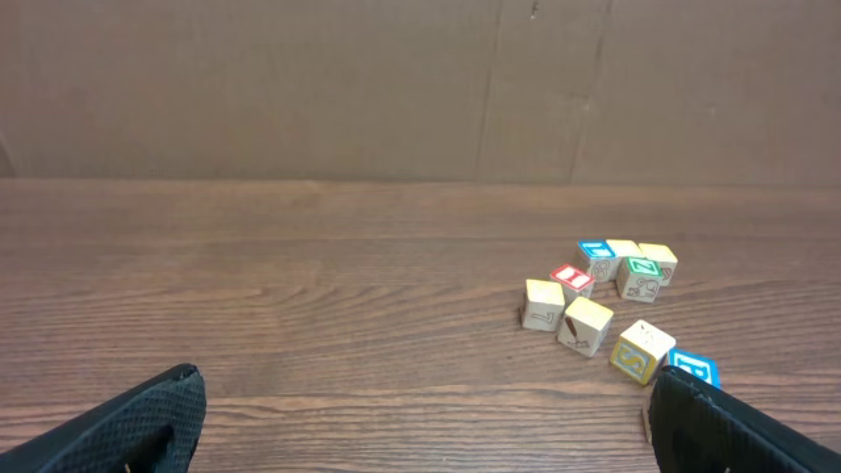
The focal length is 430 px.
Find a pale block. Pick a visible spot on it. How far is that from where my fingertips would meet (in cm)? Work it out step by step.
Where the fingertips would meet: at (418, 388), depth ≈ 9.5 cm
Pale block: at (542, 313), depth ≈ 35.1 cm
Ahead = object depth − fingertip depth = 35.1 − 9.5 = 25.6 cm
Right of the fingertips ≈ 9.9 cm
Down from the fingertips ≈ 2.8 cm
Total distance = √(ahead² + right² + down²) = √(25.6² + 9.9² + 2.8²) = 27.6 cm
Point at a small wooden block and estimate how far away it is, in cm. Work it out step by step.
Position in the image: (585, 323)
Opposite edges: (573, 349), (596, 302)
Size in the image = √((596 − 573)² + (349 − 302)²) = 52 px
Physical size ≈ 4.2 cm
Distance = focal length × physical size / size in the image = 430 × 4.2 / 52 = 34.7 cm
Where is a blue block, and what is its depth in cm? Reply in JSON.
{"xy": [704, 365], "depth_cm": 29.4}
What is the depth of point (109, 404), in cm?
6.9
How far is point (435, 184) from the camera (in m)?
0.611
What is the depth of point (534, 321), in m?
0.356
